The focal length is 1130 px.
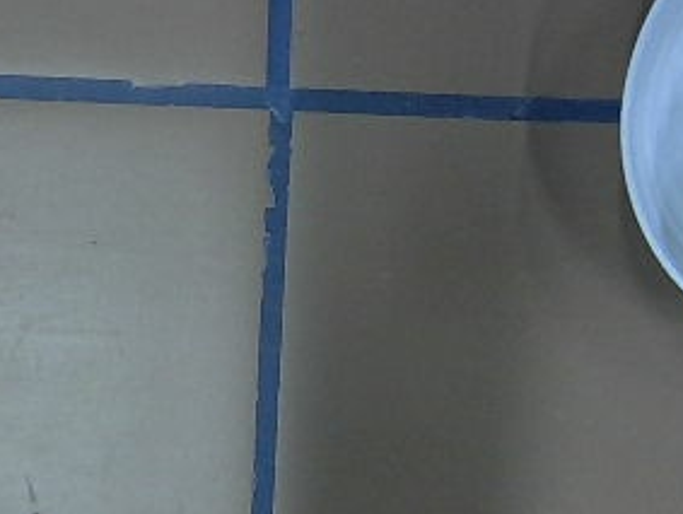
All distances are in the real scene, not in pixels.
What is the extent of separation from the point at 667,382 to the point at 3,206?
30.8 cm

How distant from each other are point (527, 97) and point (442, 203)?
57 mm

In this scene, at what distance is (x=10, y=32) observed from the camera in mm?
476

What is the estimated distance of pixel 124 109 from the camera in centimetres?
48.4

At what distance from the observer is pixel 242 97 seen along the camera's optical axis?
0.487 metres

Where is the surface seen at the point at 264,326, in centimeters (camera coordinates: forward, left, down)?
(50.2, 3.5, 3.1)

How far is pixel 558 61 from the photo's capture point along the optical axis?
0.497m

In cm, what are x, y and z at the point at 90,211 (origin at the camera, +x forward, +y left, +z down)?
(48.9, 10.9, -2.0)

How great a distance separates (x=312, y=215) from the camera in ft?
1.631

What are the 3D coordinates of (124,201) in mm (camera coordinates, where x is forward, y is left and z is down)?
(490, 95, -24)

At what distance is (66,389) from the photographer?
19.70 inches

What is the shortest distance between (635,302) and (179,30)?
0.768ft

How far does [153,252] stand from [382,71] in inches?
4.96

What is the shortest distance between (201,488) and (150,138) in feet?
0.526

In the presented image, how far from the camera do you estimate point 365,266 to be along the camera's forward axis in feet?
1.648

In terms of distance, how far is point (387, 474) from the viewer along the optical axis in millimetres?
517

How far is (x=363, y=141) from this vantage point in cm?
49.4

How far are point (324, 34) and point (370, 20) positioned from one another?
0.80 inches
